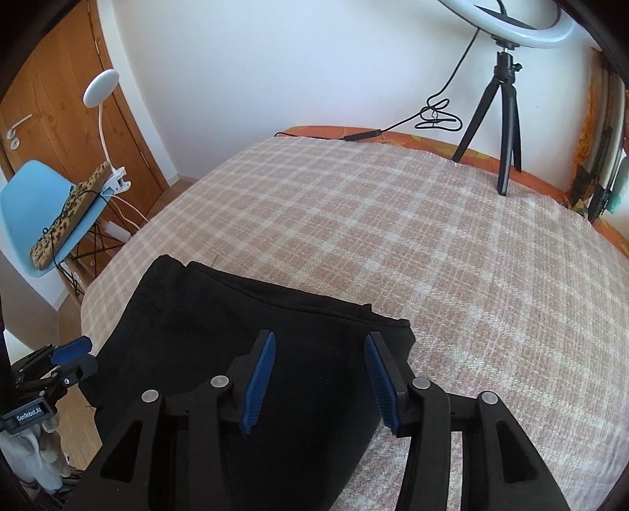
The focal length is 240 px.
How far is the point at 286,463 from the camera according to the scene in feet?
0.36

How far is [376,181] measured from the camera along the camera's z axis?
283 millimetres

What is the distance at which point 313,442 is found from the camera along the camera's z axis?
0.372 ft

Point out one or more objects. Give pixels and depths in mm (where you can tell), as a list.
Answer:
- pink-and-cream checked woollen blanket (393, 244): 215 mm
- wooden door (59, 118)

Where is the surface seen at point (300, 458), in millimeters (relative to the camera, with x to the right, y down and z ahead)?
(-10, 108, 109)

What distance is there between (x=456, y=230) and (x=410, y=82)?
30.9 cm

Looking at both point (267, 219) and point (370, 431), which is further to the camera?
point (267, 219)

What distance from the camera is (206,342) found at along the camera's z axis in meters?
0.16

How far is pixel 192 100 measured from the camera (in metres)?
0.69

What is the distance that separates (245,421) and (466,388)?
142mm

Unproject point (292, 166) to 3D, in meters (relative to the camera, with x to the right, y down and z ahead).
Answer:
(-0.039, -0.168, 0.357)

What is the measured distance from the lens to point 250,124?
0.64 metres

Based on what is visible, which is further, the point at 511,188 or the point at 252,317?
the point at 511,188

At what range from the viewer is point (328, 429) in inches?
4.52

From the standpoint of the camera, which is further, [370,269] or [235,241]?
[235,241]

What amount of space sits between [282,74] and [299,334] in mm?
592

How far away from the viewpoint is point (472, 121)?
235 millimetres

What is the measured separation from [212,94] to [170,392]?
0.88 metres
